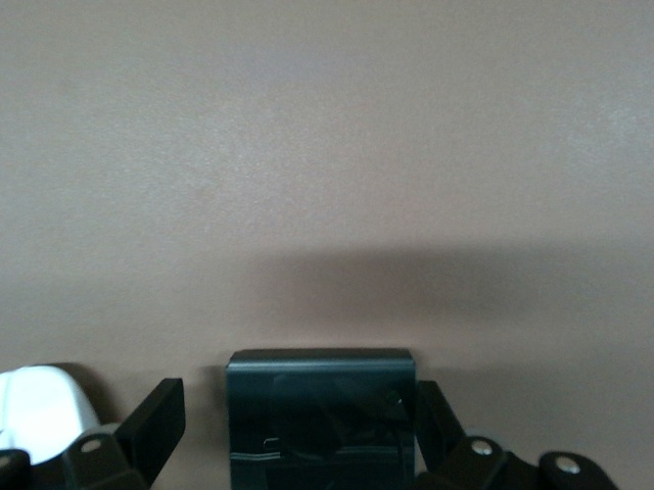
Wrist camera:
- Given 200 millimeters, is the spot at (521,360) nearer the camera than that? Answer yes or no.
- Yes.
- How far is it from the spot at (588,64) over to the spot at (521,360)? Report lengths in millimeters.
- 122 millimeters.
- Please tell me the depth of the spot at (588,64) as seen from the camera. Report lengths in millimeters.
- 155 millimeters.
